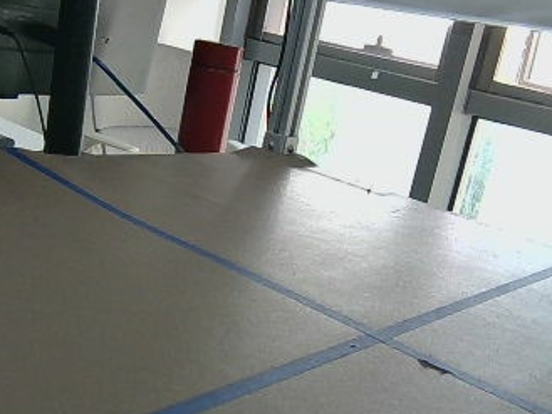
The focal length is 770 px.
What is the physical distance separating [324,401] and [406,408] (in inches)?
1.70

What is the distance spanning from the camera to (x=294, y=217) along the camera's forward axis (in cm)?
70.8

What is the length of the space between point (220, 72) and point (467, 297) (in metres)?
0.492

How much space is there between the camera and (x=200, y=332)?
0.415 metres

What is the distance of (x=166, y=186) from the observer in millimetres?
717

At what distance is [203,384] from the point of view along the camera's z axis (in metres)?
0.359

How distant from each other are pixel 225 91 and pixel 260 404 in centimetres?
66.6

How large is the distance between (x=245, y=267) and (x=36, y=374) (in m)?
0.225

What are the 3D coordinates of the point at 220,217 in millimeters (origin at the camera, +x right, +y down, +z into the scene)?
(-47, 9, 654)

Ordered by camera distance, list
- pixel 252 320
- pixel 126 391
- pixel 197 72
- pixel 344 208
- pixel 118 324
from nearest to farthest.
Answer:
1. pixel 126 391
2. pixel 118 324
3. pixel 252 320
4. pixel 344 208
5. pixel 197 72

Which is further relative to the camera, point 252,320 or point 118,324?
point 252,320

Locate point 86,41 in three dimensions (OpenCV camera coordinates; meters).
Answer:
(-0.195, -0.171, 0.790)

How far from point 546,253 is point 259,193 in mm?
287

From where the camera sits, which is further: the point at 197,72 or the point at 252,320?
the point at 197,72

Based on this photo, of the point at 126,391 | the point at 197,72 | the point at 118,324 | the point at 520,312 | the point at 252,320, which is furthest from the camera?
the point at 197,72

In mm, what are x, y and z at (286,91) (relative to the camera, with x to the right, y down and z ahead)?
(12, -143, 961)

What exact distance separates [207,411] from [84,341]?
0.261ft

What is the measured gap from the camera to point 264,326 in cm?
44.2

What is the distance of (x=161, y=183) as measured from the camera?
726 millimetres

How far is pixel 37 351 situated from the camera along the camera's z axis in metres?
0.354

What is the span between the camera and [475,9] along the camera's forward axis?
7.015 feet

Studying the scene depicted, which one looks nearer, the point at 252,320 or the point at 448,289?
the point at 252,320

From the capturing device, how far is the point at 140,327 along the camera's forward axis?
40.6 centimetres
